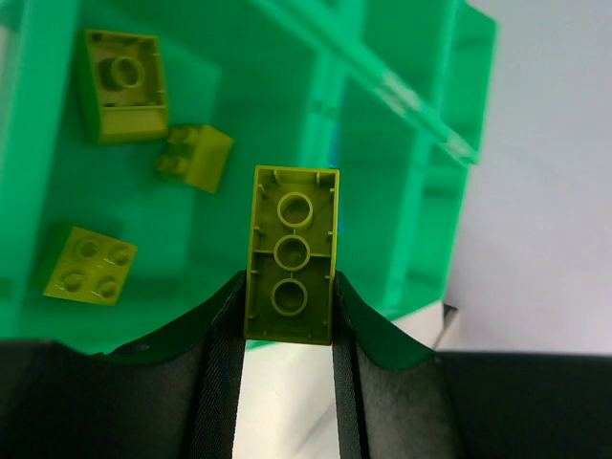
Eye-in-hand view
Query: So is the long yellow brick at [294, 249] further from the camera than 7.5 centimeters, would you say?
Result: Yes
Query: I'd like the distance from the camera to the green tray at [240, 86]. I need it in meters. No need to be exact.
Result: Depth: 0.21 meters.
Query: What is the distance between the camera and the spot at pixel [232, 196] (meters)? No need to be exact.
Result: 0.20 meters or so.
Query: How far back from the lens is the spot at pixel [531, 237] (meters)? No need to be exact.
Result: 0.52 meters from the camera.
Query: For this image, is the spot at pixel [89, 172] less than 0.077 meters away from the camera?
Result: No
